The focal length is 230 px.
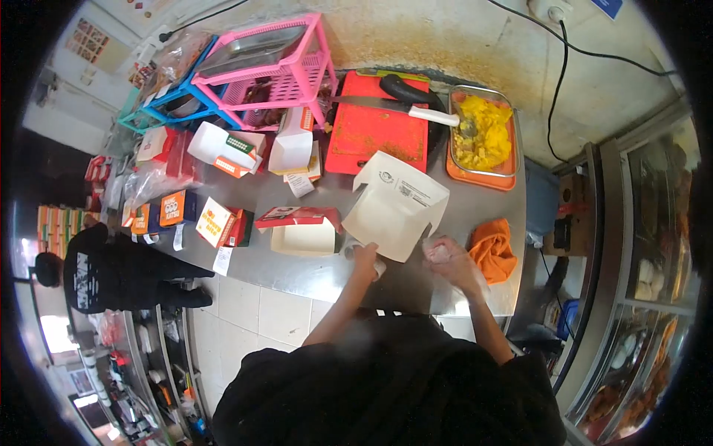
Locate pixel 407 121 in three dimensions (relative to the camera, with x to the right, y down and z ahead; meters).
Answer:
(0.126, -0.255, 0.546)

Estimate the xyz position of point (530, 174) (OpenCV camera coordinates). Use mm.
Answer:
(854, -228, 889)

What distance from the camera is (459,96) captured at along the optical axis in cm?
58.8

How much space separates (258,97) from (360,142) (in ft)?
1.08

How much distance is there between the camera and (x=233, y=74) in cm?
36.9

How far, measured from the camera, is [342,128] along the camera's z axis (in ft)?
1.86

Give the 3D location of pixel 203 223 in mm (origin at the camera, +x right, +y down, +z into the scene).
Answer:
(-446, 10, 545)

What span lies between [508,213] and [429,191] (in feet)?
1.00

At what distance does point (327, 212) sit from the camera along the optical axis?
0.54m

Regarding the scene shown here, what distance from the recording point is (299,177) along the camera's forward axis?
1.945 ft

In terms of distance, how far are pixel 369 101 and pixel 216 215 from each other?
0.52m

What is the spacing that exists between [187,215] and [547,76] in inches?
50.03

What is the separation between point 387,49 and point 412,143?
28.1 centimetres

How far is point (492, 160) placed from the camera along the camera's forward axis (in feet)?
1.80

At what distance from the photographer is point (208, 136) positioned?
56.9 centimetres

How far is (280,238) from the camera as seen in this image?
625mm

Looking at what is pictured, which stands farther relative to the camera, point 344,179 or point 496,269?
point 344,179

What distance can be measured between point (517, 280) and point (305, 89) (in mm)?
749

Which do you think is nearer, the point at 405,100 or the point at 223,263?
the point at 405,100

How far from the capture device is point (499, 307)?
1.762ft
